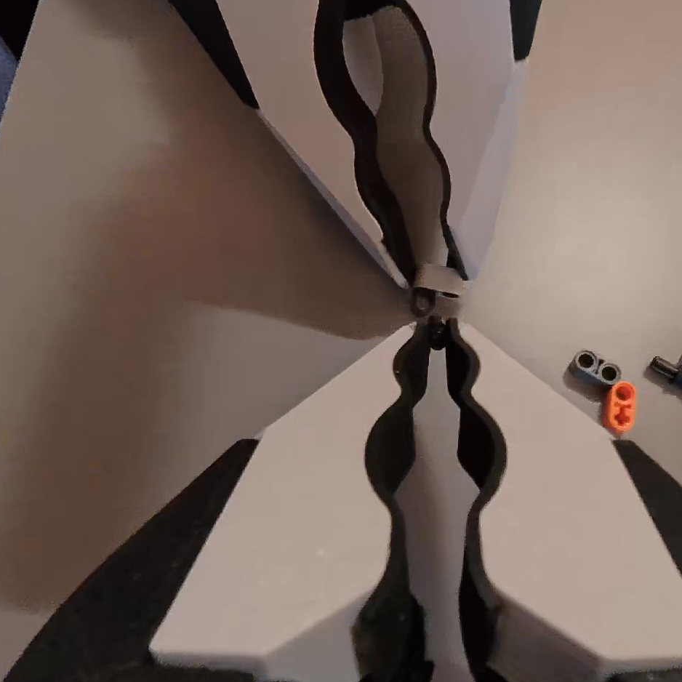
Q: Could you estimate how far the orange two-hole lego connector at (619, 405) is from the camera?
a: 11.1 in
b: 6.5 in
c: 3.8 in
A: b
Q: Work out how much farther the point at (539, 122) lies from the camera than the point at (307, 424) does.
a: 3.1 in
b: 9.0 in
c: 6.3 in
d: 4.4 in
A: d
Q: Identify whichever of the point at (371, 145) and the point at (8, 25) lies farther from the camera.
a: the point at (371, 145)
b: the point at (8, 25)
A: b
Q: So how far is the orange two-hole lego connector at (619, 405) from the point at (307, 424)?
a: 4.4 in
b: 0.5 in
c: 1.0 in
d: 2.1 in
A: a
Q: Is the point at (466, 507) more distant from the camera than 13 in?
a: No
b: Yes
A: a
